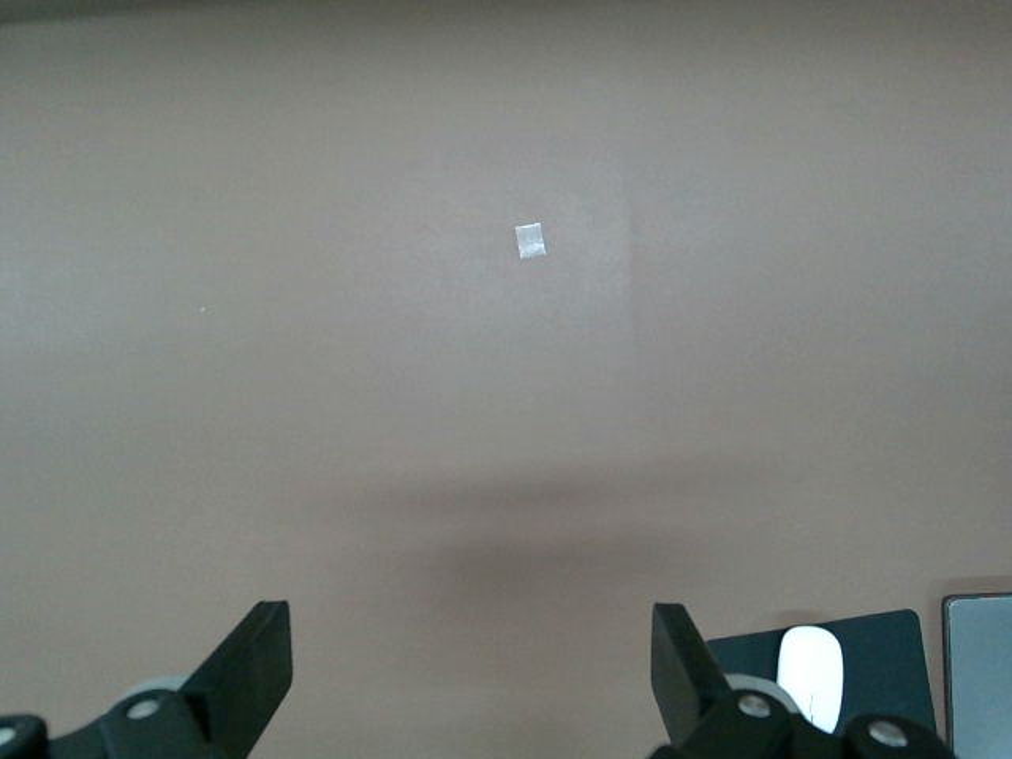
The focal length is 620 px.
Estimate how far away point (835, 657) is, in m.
0.571
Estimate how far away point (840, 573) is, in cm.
57.7
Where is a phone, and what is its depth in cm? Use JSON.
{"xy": [974, 620], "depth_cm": 56.6}
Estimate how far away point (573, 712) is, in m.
0.601
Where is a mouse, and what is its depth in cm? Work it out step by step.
Location: (810, 668)
Edge pixels: (777, 676), (843, 681)
Apparent size = √((843 − 777)² + (681 − 676)²) = 66 px
Real size ≈ 6.2 cm
Depth = focal length × real size / apparent size = 620 × 6.2 / 66 = 58.2 cm
